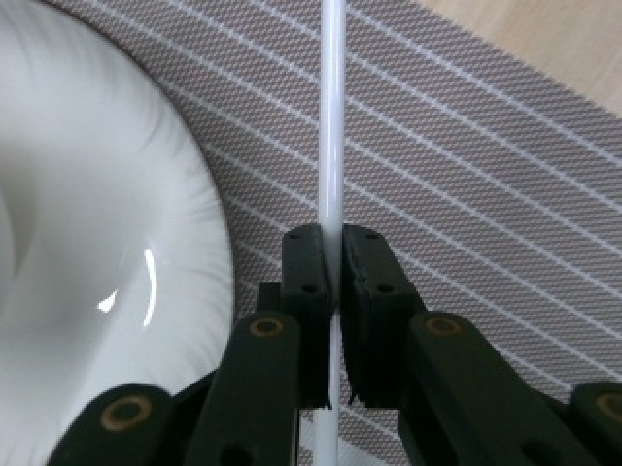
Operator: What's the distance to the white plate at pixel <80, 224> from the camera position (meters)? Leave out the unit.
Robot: 0.152
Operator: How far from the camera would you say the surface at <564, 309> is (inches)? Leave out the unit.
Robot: 6.0
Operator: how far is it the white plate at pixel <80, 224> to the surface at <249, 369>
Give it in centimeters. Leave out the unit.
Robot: 12.2
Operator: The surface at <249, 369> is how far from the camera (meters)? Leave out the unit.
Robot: 0.060
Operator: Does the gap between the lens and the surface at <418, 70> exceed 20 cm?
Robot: no
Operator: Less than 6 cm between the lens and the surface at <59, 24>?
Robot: no
